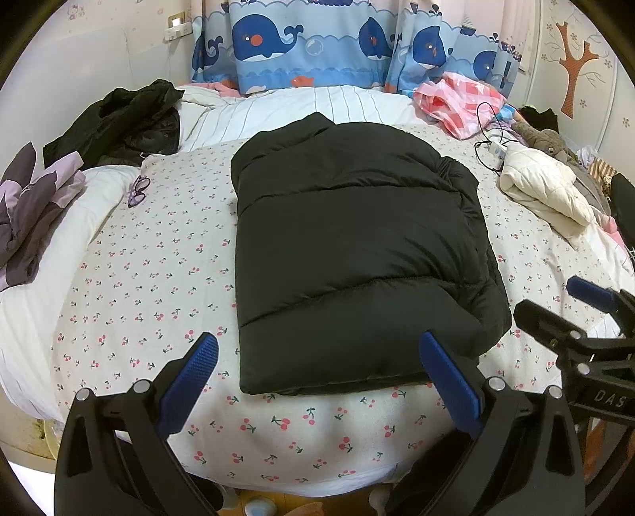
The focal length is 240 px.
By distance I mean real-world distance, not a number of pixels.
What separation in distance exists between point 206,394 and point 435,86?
3.408ft

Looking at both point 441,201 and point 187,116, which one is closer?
point 441,201

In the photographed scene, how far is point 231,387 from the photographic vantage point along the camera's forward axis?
0.730 ft

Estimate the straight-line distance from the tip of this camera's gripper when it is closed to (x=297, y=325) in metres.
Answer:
0.03

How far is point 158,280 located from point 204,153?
0.44 metres

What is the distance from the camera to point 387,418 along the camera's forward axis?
204 mm

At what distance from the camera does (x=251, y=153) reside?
30.5cm

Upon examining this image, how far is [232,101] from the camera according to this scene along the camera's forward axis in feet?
2.53

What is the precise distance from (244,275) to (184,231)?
0.871ft

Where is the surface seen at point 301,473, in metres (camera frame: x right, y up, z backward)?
(-0.016, -0.203, -0.174)

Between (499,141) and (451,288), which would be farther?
(499,141)

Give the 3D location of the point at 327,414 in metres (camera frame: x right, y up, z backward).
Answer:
(0.009, -0.146, -0.208)

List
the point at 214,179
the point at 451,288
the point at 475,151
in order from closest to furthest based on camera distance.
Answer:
1. the point at 451,288
2. the point at 214,179
3. the point at 475,151

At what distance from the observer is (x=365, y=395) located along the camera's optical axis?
0.715 ft

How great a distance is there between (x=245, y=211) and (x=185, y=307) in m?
0.17

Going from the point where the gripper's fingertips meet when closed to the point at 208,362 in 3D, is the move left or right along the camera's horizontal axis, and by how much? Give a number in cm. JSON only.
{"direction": "left", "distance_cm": 4.9}

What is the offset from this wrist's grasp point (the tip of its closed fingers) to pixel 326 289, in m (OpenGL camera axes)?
(0.006, 0.019, -0.029)

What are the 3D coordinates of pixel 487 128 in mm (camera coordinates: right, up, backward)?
(650, 528, -655)

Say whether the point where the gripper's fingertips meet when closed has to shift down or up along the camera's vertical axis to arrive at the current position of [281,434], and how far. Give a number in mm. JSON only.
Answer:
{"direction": "down", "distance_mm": 130}

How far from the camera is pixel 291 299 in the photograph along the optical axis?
16.8 cm

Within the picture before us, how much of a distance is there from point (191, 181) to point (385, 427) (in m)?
0.59

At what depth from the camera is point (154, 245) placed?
0.37 meters

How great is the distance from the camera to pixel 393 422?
201 mm

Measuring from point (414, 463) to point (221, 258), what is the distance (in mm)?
364

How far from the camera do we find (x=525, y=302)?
0.339 feet

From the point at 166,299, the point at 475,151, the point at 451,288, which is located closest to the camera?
the point at 451,288

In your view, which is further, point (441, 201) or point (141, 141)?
point (141, 141)
